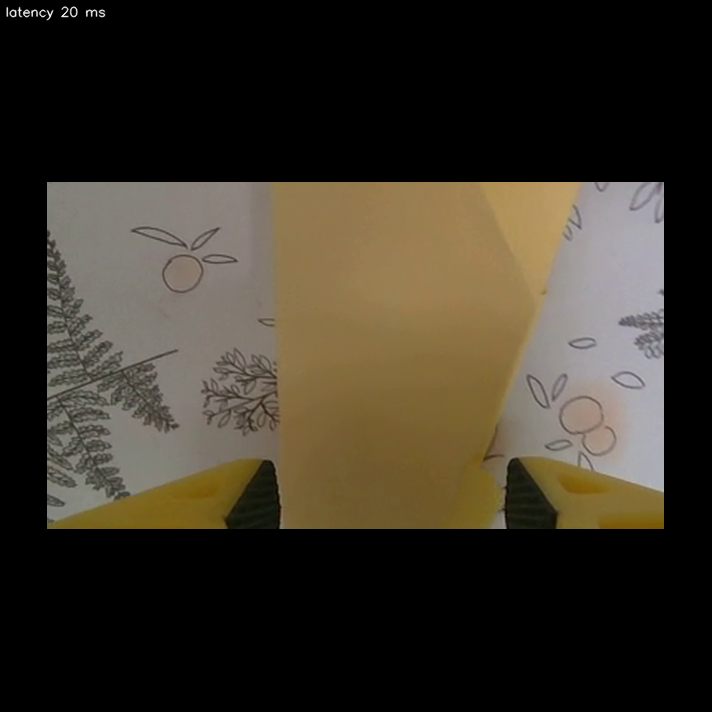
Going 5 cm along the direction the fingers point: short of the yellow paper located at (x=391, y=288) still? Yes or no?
No
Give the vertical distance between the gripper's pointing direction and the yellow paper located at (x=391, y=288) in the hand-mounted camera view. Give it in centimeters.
Up 2.2 cm
